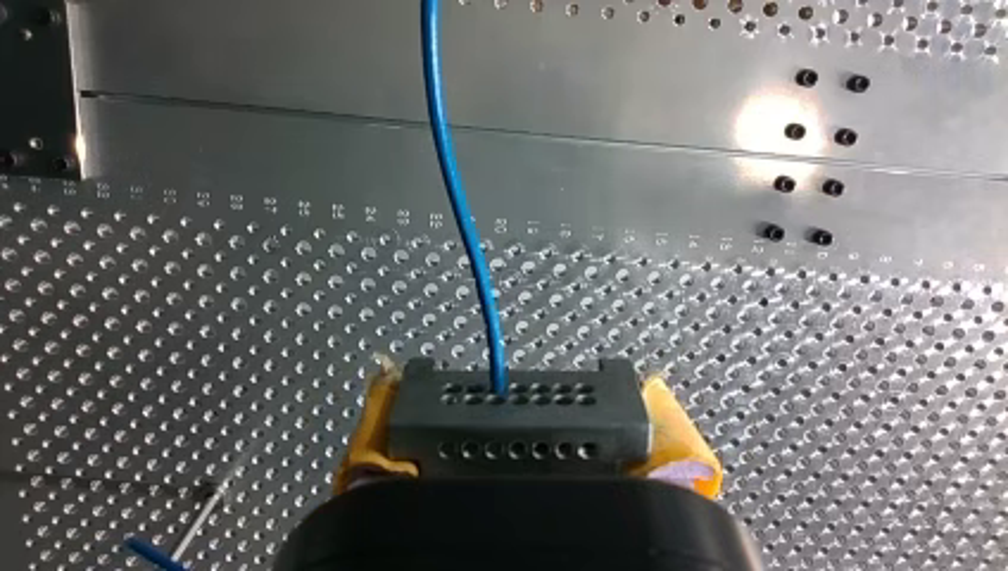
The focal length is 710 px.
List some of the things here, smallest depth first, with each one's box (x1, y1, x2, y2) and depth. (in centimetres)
1. black metal plate: [0, 0, 81, 178], 40.9 cm
2. black screw: [0, 150, 24, 169], 42.0 cm

